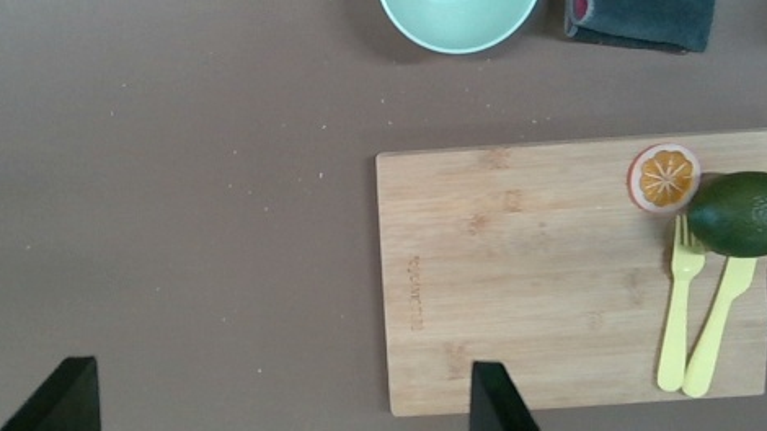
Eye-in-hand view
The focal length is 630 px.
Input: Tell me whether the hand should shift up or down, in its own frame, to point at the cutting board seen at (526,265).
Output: down
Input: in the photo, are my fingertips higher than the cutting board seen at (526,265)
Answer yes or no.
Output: no
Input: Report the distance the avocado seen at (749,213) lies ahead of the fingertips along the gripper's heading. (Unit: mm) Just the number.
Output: 290
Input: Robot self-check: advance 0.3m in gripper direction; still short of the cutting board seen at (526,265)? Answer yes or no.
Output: yes
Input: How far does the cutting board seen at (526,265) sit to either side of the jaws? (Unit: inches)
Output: right by 7.0
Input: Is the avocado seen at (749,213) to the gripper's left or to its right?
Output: right
